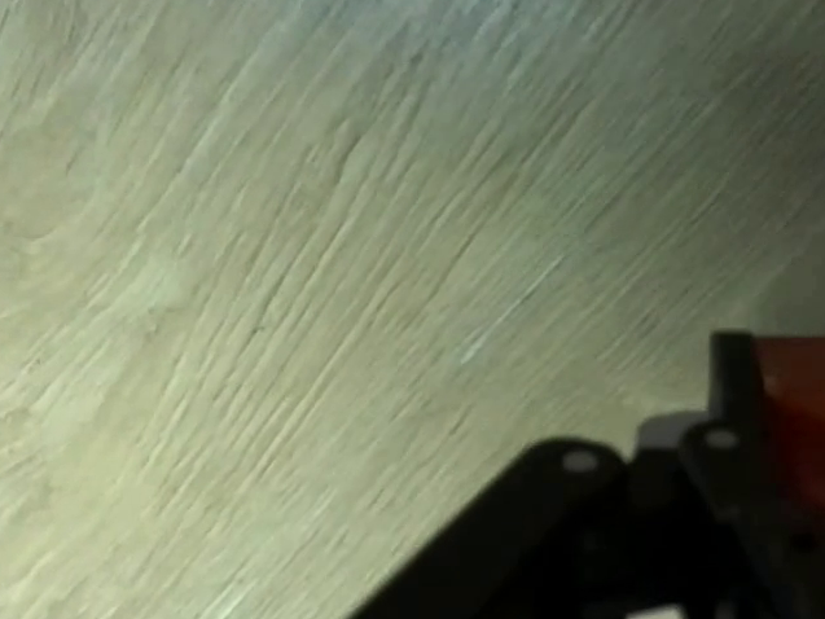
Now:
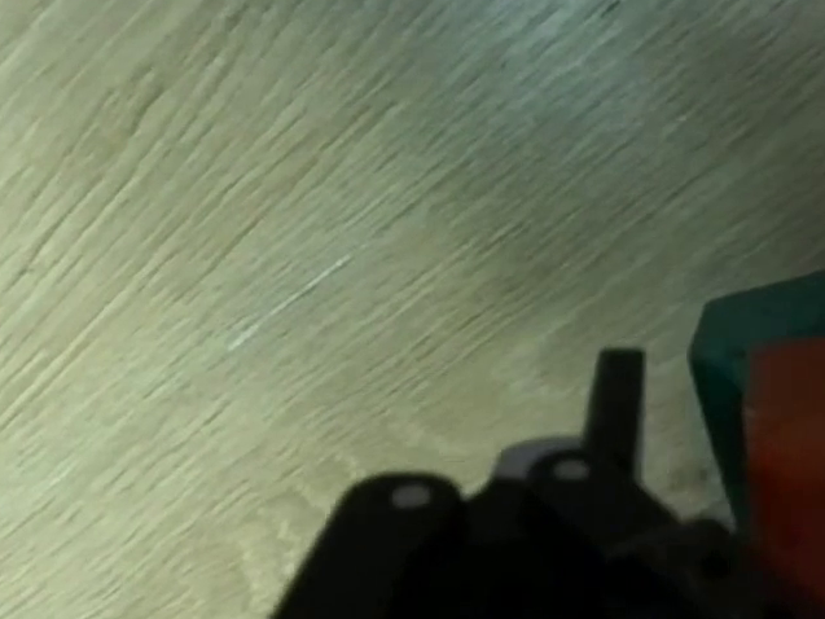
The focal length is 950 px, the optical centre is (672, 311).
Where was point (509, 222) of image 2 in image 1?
[710, 194]
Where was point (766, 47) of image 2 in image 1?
out of view
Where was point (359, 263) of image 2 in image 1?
[573, 260]
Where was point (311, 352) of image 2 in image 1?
[540, 350]
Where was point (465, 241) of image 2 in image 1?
[671, 220]
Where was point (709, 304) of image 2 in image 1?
out of view
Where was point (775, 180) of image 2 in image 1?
out of view
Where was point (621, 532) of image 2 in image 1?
on the gripper
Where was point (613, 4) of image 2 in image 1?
out of view
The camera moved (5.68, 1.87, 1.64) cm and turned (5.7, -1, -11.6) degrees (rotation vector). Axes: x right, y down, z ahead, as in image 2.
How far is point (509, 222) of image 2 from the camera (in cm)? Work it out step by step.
Same point in image 1: (710, 194)
Lens distortion: small
With the camera's turn undone = (710, 194) rotated by (-5.7, 1, 11.6) degrees = (739, 300)
Disparity in x = 739 − 509 = 230 px
Pixels from centre = 739 − 672 = 67 px
Depth = (focal length × move right − pixels from centre × move ahead) ÷ disparity = (950 × 5.68 − 67 × 1.64) ÷ 230 = (5396 − 109.88) ÷ 230 = 5286.12 ÷ 230 = 23.0 cm
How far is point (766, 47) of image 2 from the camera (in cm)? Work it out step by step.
Same point in image 1: out of view, so can't triangulate
Estimated depth ≈ 21.4 cm
